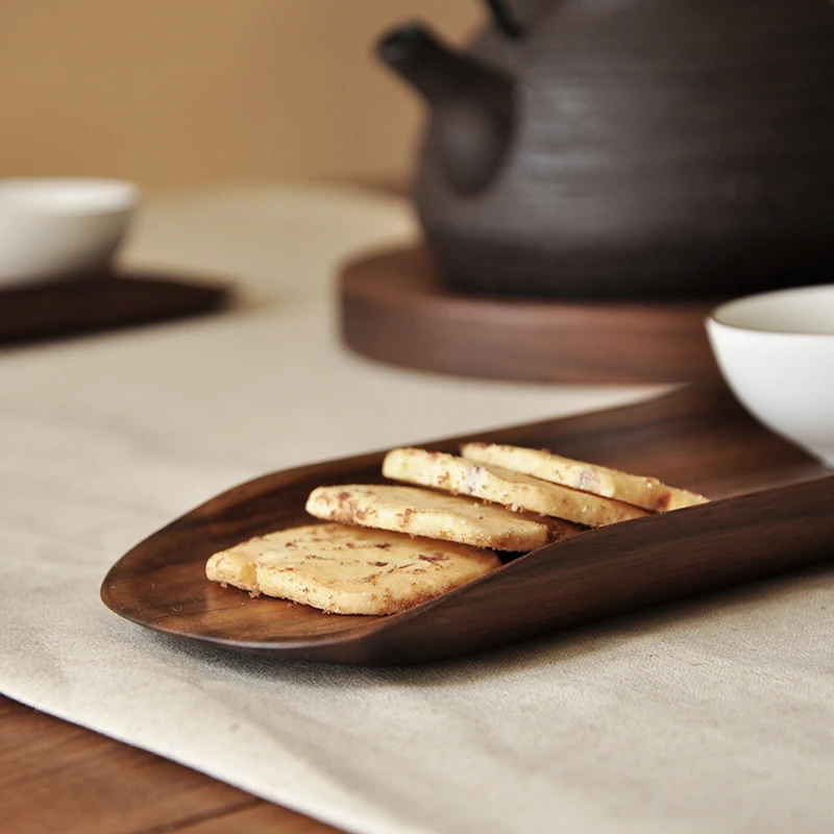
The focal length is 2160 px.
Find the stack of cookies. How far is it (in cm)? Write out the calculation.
Pixel: (436, 526)
Edges: (211, 577), (703, 497)
Apparent size = sqrt((703 - 211)^2 + (577 - 497)^2) = 498 px
Physical size: about 10.0 cm
Depth = focal length * physical size / apparent size = 2160 * 10.0 / 498 = 43.4 cm
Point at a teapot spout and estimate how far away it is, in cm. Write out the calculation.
Pixel: (458, 104)
Edges: (408, 25), (497, 171)
Apparent size = sqrt((497 - 408)^2 + (171 - 25)^2) = 171 px
Physical size: about 5.0 cm
Depth = focal length * physical size / apparent size = 2160 * 5.0 / 171 = 63.2 cm
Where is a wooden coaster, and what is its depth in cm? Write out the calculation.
Pixel: (515, 329)
Edges: (340, 301), (712, 358)
Apparent size = sqrt((712 - 340)^2 + (358 - 301)^2) = 376 px
Physical size: about 11.0 cm
Depth = focal length * physical size / apparent size = 2160 * 11.0 / 376 = 63.2 cm
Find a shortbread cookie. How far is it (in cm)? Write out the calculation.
Pixel: (349, 568)
Edges: (205, 566), (497, 566)
Apparent size = 497 - 205 = 292 px
Physical size: about 5.7 cm
Depth = focal length * physical size / apparent size = 2160 * 5.7 / 292 = 42.2 cm
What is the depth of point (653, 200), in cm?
61.0
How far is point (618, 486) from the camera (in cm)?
43.8
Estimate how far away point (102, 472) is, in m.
0.550
